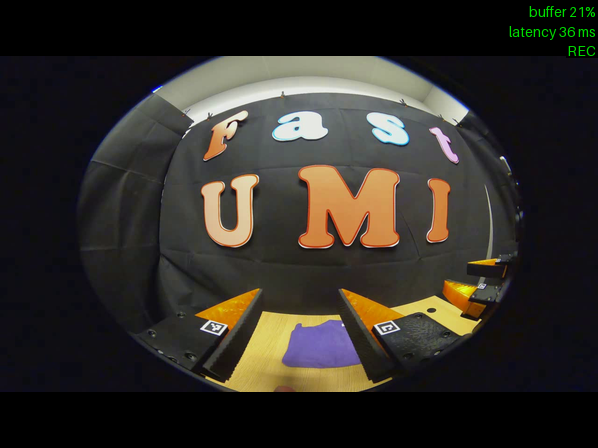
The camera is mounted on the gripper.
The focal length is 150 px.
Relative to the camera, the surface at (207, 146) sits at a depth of 22.8 inches.
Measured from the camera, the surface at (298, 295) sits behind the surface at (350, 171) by 4.2 inches.
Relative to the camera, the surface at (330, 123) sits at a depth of 18.5 inches.
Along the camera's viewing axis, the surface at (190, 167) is 23.3 inches out.
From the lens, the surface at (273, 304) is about 24.0 inches away.
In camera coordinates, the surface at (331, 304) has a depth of 22.5 inches.
